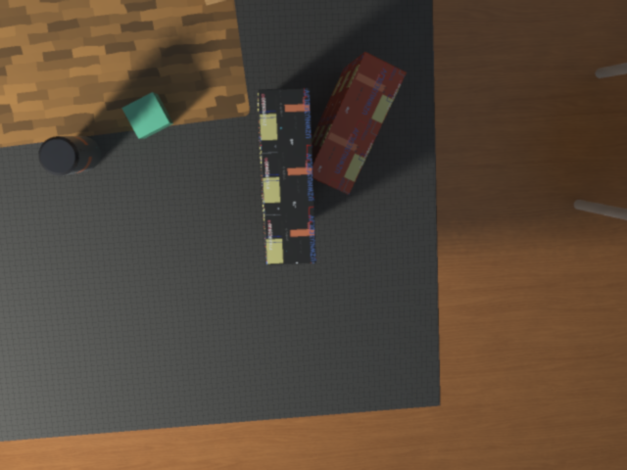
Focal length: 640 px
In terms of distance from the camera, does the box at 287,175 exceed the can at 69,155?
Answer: no
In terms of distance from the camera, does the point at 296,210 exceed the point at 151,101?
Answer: no
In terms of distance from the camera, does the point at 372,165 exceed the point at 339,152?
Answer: yes
